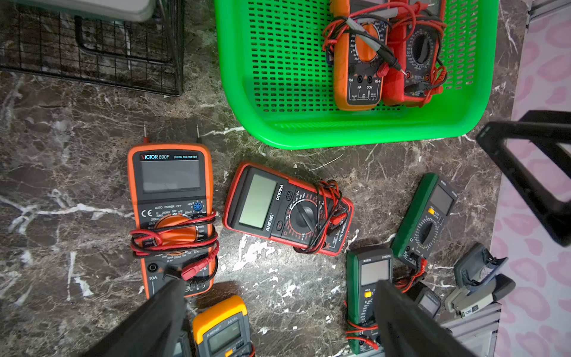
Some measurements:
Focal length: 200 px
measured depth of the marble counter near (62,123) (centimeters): 20.9
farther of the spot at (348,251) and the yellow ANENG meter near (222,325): spot at (348,251)
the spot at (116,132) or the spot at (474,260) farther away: spot at (474,260)
